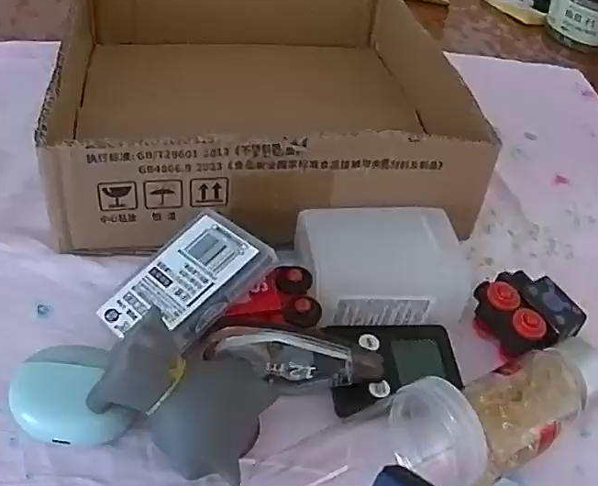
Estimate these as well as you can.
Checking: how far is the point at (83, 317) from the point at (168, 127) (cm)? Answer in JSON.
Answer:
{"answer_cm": 16.4}
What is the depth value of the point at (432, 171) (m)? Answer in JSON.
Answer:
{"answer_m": 0.374}
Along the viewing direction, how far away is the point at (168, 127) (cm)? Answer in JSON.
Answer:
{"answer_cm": 45.2}
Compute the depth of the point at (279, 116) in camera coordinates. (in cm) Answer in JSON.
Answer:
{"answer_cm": 47.8}
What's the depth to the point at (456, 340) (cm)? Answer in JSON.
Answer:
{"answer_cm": 36.6}
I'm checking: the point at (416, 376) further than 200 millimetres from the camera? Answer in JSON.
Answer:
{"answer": true}
